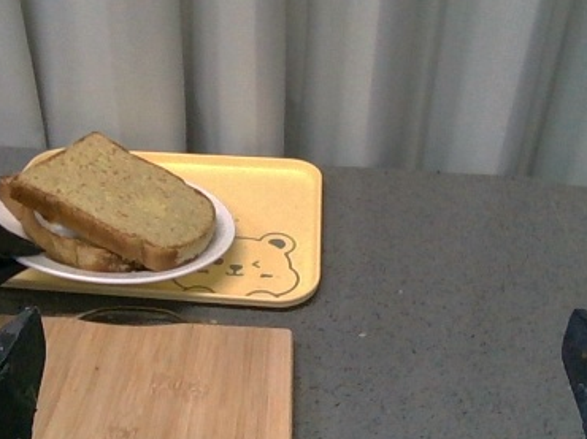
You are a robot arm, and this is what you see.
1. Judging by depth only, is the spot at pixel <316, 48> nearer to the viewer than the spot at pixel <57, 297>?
No
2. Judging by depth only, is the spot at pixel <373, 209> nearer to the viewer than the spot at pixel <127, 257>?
No
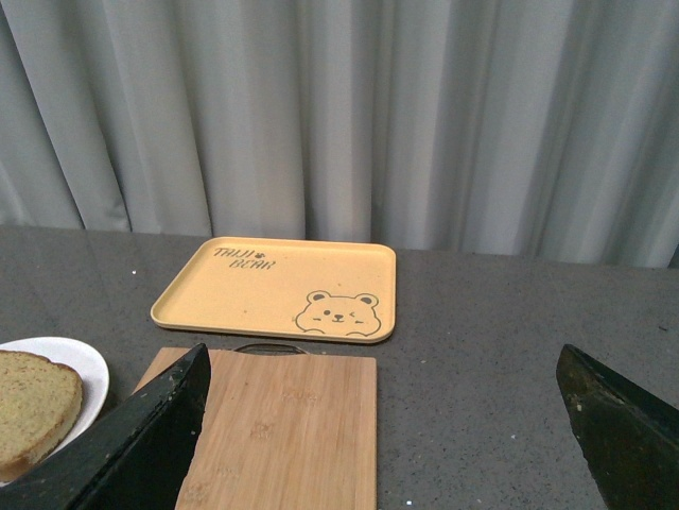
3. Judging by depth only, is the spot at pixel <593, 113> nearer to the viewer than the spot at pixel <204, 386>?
No
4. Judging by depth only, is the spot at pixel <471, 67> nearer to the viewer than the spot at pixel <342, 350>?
No
